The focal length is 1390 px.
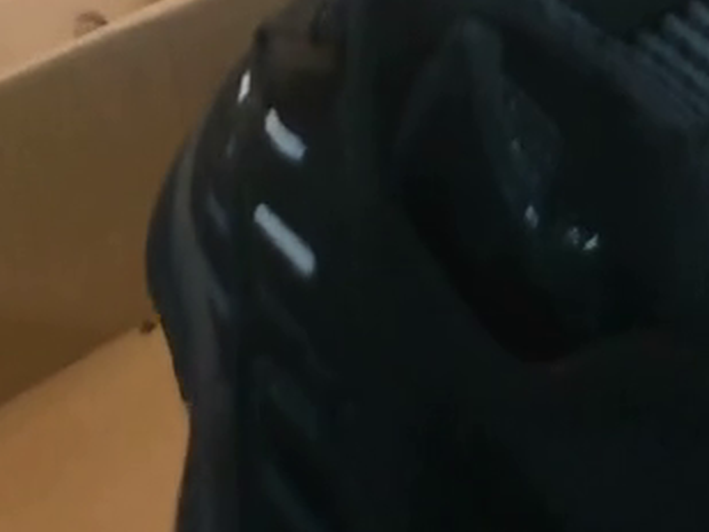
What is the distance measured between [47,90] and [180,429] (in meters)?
0.13

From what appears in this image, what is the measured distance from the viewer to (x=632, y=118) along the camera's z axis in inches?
5.31

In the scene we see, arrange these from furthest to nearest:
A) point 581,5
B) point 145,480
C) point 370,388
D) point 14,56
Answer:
1. point 14,56
2. point 145,480
3. point 370,388
4. point 581,5

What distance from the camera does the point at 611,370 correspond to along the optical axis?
0.14 m

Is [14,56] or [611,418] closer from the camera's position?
[611,418]

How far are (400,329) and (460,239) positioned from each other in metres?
0.01

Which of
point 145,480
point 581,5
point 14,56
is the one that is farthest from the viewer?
point 14,56

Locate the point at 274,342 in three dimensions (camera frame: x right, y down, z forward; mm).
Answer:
(-10, 9, 167)

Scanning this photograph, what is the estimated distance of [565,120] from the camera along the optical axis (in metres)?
0.14

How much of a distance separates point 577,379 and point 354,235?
32 millimetres

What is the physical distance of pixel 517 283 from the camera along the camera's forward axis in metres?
0.14

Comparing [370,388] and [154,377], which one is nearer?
[370,388]

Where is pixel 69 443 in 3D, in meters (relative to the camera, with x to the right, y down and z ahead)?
(-0.106, 0.067, 0.523)

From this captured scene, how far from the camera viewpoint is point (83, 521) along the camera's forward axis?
0.49 m

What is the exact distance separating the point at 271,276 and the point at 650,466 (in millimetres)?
55

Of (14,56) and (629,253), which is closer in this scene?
(629,253)

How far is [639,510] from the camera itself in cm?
13.4

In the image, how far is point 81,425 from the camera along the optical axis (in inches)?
20.88

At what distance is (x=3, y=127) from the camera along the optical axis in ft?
1.63

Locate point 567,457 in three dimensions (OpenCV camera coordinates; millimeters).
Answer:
(21, 19, 138)

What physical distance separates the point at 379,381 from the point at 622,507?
0.109ft

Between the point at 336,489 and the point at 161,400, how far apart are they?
0.39m

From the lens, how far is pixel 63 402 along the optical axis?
541mm
